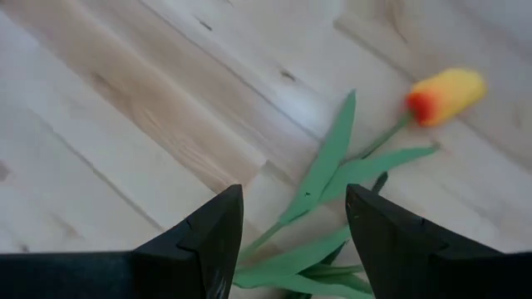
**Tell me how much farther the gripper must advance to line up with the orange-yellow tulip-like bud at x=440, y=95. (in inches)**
3.1 in.

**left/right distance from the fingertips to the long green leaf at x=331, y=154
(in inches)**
1.3 in to the right.

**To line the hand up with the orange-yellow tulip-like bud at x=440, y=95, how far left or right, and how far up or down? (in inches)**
3.9 in to the right; 1.1 in up.

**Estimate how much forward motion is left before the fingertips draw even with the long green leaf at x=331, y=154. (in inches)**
3.4 in.

